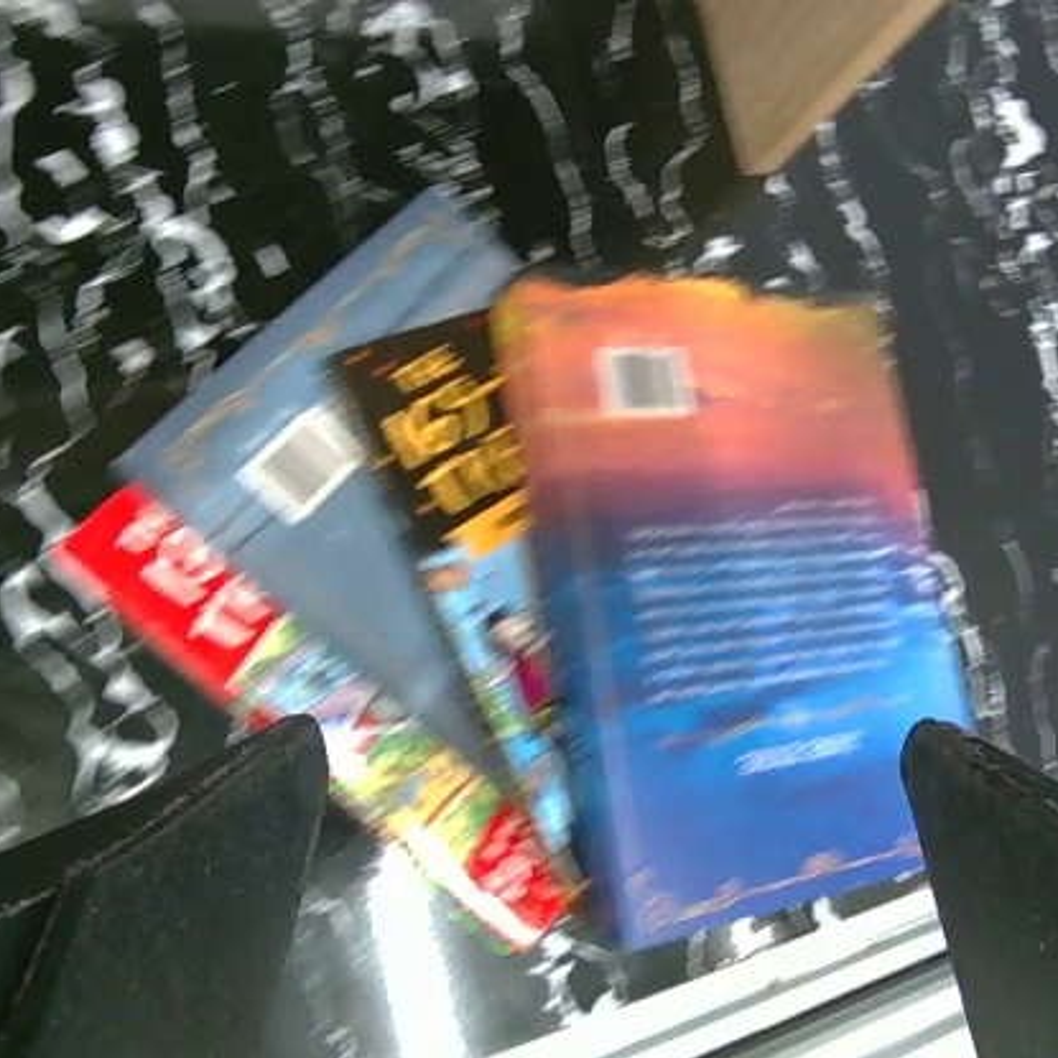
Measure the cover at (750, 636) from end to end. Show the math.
True size ≈ 20.5 cm
Endpoints: (692, 282), (794, 901)
Apparent size = √((794 - 692)² + (901 - 282)²) = 627 px
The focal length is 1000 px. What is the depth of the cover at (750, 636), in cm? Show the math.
Distance = focal length × true size / apparent size = 1000 × 20.5 / 627 = 32.7 cm
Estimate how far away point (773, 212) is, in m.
0.44
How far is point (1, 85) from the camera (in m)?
0.32
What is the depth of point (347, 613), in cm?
31.1
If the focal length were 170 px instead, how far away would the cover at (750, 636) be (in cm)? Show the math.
Distance = focal length × true size / apparent size = 170 × 20.5 / 627 = 5.6 cm
